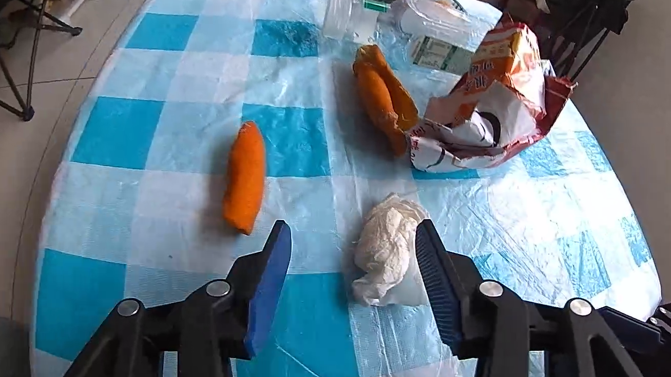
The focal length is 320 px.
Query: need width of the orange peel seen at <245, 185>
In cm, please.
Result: 2.0 cm
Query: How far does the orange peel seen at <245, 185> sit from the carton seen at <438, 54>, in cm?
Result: 18.4 cm
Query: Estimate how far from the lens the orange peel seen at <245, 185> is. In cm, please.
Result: 14.9 cm
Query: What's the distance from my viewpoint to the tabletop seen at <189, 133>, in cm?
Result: 17.4 cm
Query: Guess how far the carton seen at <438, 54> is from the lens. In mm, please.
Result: 246 mm
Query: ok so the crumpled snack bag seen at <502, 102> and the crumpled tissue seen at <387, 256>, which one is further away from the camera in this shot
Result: the crumpled snack bag
